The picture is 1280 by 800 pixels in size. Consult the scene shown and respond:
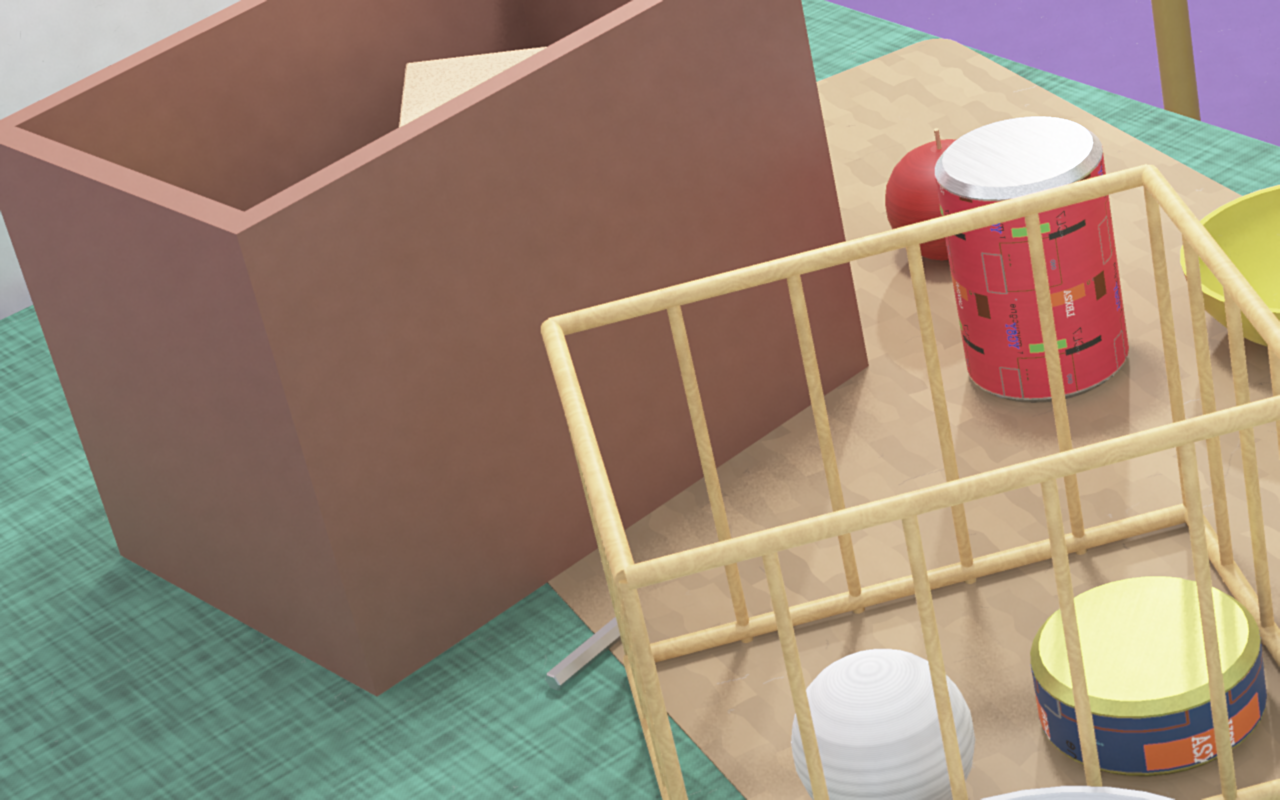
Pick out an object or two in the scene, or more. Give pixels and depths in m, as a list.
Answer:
- can (1149, 676): 1.046 m

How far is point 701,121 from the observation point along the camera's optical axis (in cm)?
123.5

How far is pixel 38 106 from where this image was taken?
124.0cm

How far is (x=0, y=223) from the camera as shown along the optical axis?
62.56 inches

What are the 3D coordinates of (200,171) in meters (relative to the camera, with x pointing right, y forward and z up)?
(-0.198, 1.295, 0.103)

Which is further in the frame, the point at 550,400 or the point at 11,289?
the point at 11,289

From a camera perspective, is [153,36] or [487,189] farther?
[153,36]

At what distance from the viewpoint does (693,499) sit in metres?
1.279

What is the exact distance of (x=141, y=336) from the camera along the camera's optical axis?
1199mm

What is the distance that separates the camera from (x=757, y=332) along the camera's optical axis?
50.88 inches

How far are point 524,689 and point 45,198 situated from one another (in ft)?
0.944

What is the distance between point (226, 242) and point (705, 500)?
0.279 meters

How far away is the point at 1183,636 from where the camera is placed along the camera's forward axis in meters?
1.063

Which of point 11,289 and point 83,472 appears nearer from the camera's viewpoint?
point 83,472

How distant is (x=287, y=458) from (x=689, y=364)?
0.169 m

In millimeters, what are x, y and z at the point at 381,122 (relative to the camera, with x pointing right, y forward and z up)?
(-122, 1357, 131)

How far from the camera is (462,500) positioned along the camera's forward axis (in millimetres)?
1199

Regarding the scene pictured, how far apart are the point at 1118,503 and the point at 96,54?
67.4 cm
